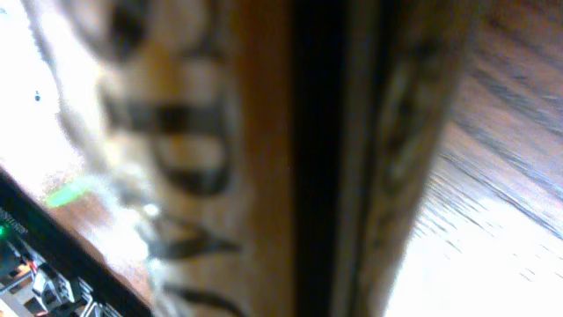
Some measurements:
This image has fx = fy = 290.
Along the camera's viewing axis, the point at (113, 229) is 9.4 in out.
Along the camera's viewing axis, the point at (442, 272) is 4.1 in out.
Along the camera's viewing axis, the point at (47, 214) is 12.6 in out.
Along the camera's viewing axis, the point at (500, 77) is 2.8 in out.
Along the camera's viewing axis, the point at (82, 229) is 11.2 in out.
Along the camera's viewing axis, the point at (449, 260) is 3.9 in out.
